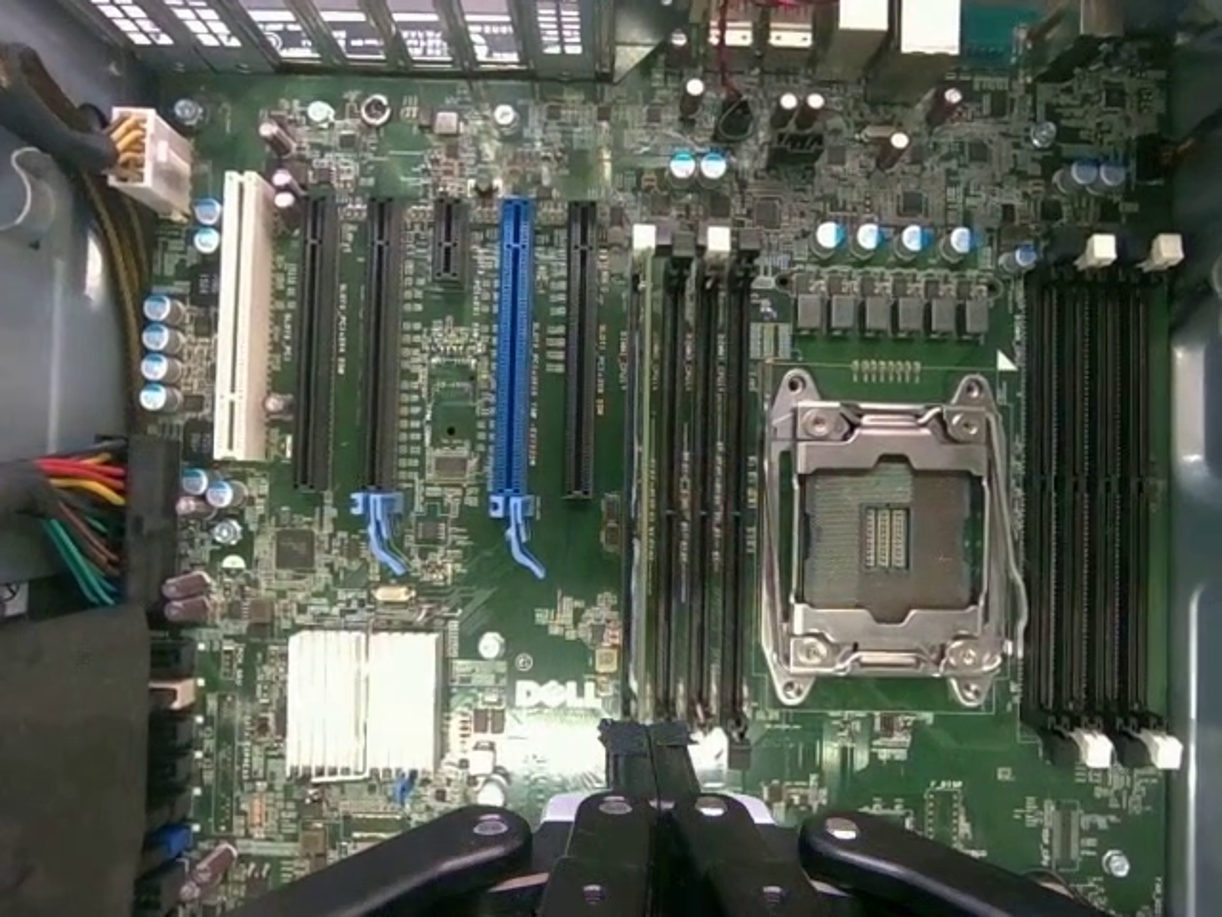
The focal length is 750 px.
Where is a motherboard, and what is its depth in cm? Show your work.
Position in the image: (646, 396)
Endpoints: (184, 479), (1163, 479)
Apparent size = 1163 − 184 = 979 px
Real size ≈ 30.7 cm
Distance from the camera = focal length × real size ÷ apparent size = 750 × 30.7 ÷ 979 = 23.5 cm
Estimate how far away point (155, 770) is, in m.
0.225
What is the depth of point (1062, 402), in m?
0.236
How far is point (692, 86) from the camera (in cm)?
22.9
